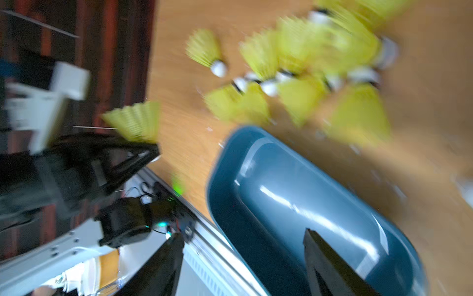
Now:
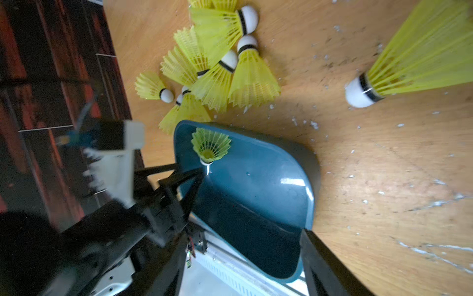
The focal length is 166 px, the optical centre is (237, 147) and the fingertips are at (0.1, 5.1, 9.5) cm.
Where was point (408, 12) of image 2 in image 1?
out of view
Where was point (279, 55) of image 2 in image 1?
[396, 108]
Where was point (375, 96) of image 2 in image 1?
out of view
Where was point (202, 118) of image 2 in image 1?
[259, 117]
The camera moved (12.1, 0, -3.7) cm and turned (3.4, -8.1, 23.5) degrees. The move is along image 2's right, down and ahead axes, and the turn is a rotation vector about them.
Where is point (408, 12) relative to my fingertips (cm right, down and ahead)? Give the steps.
In image 1: out of view, so can't triangulate
Depth by eye: about 12.8 cm
Right of the camera: about 13.3 cm
Down from the camera: about -9.8 cm
Offset = (right, down, depth) - fingertips = (13.3, -9.8, 12.8) - (0.1, 5.1, 9.5) = (13.2, -14.9, 3.3) cm
Would closing now pinch that exact spot? no
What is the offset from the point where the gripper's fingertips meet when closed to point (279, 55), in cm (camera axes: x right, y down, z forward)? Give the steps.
In image 1: (396, 108)
Lens distortion: small
Without the rotation = (396, 108) rotated by (-3.4, 8.1, -23.5) degrees = (410, 40)
Shift in x = 410 - 279 = 131 px
Pixels from centre = 410 - 237 = 173 px
Depth = (focal length * move right - pixels from centre * move ahead) / shift = (166 * 12.1 - 173 * (-3.7)) / 131 = (2008.6 - (-640.1)) / 131 = 2648.7 / 131 = 20.2 cm
Right of the camera: about 5.2 cm
Down from the camera: about -10.4 cm
Offset = (right, down, depth) - fingertips = (5.2, -10.4, 20.2) - (0.1, 5.1, 9.5) = (5.1, -15.5, 10.7) cm
Would closing now pinch that exact spot? no
